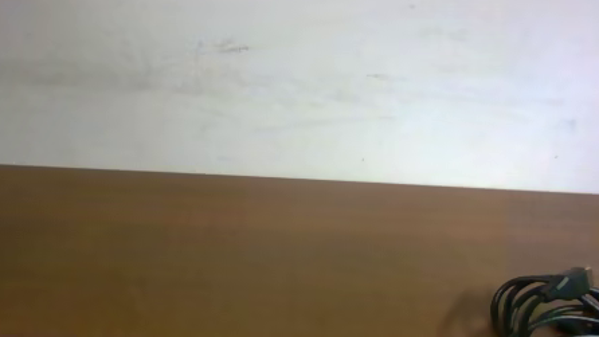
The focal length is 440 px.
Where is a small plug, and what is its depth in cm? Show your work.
Location: (568, 286)
Edge pixels: (544, 296), (591, 276)
Apparent size = √((591 − 544)² + (296 − 276)²) = 51 px
True size ≈ 3.7 cm
Depth = focal length × true size ÷ apparent size = 440 × 3.7 ÷ 51 = 31.9 cm
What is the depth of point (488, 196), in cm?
59.3
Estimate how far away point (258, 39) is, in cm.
53.7
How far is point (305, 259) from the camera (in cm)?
44.9
